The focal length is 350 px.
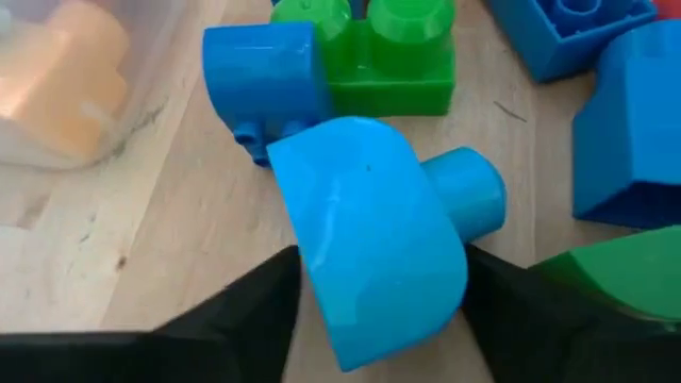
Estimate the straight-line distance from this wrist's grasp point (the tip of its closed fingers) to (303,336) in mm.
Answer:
35

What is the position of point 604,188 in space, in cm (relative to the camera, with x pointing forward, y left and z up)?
(9.8, -7.5, 0.2)

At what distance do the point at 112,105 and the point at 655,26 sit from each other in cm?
19.7

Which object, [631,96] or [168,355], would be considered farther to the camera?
[631,96]

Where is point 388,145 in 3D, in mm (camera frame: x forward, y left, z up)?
(97, -13, 14)

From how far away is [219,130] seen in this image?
0.14 metres

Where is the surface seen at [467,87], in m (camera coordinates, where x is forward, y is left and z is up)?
(0.136, -0.049, 0.043)

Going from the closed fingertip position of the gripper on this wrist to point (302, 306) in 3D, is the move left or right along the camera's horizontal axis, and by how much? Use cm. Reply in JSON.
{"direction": "left", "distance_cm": 2.4}

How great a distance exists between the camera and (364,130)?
3.90 inches

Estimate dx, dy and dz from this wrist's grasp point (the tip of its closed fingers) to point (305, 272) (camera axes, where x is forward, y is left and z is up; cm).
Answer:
(0.8, 2.3, -0.7)

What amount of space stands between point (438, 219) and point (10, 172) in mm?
182

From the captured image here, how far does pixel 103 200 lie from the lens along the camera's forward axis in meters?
0.14

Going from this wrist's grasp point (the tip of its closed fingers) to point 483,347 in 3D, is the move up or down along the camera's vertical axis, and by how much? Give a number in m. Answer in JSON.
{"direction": "down", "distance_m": 0.020}

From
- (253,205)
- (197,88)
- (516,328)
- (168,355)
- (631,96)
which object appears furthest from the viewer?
(197,88)

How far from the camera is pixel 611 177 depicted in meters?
0.10

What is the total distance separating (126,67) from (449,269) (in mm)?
156

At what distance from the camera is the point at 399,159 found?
0.10 meters

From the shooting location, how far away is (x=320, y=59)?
0.11 m

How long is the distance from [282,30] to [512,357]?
102 millimetres

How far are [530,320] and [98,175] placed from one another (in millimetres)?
164

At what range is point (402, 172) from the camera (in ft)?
0.31

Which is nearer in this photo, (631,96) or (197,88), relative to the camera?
(631,96)

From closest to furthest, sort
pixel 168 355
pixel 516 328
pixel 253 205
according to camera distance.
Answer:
pixel 168 355
pixel 516 328
pixel 253 205

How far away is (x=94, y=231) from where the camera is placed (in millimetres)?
135

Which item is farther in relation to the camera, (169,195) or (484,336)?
(169,195)

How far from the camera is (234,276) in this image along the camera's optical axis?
0.399 feet
